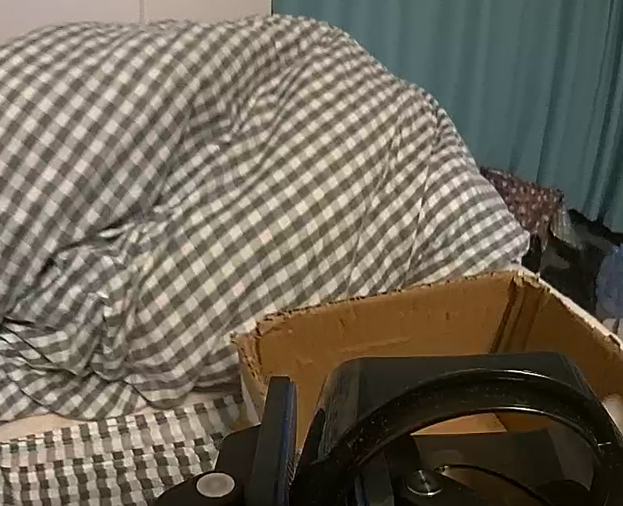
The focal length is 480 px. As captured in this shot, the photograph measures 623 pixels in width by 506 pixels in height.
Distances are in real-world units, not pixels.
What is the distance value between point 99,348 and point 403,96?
40.9cm

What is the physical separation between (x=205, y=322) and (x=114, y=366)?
9.2 centimetres

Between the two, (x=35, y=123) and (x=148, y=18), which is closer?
(x=35, y=123)

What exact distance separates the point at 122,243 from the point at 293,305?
153 millimetres

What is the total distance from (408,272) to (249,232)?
0.565 ft

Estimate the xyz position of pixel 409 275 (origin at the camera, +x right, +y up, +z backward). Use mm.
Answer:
(98, -22, -478)

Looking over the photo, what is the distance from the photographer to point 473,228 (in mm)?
497

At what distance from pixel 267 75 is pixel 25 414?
16.54 inches

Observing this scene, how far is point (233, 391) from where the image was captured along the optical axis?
429mm

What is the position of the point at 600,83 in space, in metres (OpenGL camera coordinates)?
(1.305, 0.778, -1.820)

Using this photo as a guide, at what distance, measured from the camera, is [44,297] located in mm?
353

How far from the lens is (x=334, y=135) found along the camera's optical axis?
44.8 centimetres

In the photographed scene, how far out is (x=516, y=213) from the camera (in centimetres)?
184.2

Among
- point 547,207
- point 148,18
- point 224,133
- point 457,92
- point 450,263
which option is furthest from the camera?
point 547,207

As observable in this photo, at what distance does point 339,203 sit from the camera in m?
0.426

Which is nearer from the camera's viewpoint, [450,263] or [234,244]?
[234,244]

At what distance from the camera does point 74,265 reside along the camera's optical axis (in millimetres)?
351

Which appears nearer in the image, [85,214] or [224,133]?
[85,214]

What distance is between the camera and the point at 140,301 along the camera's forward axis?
14.54 inches

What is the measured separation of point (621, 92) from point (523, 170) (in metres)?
0.619

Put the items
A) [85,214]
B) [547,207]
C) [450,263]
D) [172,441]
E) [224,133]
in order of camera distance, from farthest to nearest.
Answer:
1. [547,207]
2. [450,263]
3. [224,133]
4. [172,441]
5. [85,214]

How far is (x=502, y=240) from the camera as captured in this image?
0.506 m

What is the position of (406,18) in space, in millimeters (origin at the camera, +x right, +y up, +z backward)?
(294, 732, -1366)
